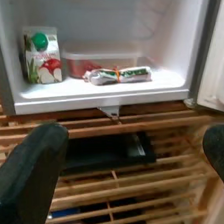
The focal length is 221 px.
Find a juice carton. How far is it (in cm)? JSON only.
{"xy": [41, 54], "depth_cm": 43.8}
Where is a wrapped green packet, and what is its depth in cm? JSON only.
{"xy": [118, 75], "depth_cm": 48.4}
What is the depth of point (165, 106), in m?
0.51
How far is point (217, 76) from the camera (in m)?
0.38
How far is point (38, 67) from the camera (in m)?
0.45
